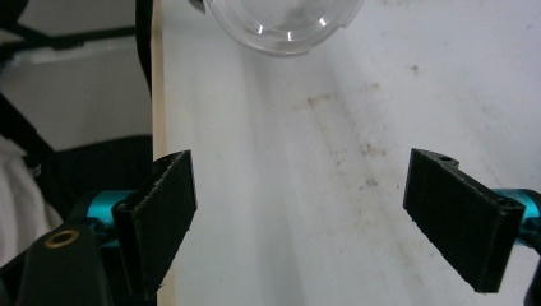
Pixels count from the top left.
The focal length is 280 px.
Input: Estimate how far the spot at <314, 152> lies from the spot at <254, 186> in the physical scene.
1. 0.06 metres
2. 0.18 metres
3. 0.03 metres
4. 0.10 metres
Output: 1
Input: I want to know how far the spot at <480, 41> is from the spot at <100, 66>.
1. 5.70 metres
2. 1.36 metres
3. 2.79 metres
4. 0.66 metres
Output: 2
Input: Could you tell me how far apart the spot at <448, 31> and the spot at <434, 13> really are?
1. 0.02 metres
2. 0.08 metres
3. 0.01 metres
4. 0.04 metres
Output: 4
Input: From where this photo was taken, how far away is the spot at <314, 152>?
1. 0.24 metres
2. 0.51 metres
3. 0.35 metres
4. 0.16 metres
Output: 1
